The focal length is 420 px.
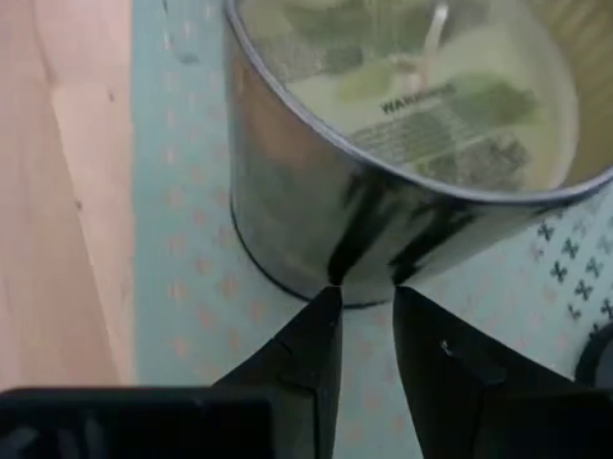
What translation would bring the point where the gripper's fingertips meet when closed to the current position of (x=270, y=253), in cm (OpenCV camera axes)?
(-2.6, -1.2, 0.9)

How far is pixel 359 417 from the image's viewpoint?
0.126 meters

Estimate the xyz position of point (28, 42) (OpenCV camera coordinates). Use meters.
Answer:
(-0.199, -0.134, 0.303)

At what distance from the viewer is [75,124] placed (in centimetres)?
28.8

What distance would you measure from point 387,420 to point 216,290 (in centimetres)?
6.8

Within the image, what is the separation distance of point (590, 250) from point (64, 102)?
0.325 m

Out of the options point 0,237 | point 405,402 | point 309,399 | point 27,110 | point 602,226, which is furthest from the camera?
point 27,110

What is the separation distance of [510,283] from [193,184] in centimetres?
11.8

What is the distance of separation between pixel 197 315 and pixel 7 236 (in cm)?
19.8

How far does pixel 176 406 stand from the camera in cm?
3.5

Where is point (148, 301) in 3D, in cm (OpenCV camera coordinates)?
(-5.0, 2.3, 13.2)

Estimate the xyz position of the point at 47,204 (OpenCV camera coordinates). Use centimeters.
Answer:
(-16.5, -1.6, 26.8)

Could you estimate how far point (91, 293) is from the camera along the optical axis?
0.836 ft

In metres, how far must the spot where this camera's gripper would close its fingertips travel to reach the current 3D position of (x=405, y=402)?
0.044

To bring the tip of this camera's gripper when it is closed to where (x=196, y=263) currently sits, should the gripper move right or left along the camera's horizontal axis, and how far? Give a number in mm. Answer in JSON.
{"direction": "left", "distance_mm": 52}

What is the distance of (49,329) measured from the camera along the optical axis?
246mm

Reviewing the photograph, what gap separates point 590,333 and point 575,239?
3.6 cm

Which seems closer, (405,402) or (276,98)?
(276,98)

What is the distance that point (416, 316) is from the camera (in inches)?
3.34

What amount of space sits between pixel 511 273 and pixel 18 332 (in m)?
0.264

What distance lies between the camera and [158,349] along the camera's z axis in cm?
12.8

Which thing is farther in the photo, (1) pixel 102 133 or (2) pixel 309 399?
(1) pixel 102 133

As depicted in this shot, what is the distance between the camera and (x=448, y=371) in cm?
6.7

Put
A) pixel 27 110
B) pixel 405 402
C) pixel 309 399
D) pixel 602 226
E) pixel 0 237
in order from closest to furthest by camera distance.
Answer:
1. pixel 309 399
2. pixel 405 402
3. pixel 602 226
4. pixel 0 237
5. pixel 27 110

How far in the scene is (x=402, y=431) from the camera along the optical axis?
12.5 cm

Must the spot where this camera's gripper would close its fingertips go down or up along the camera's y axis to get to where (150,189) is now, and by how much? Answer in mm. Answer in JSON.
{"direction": "up", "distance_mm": 33}

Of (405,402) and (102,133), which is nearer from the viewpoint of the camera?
(405,402)
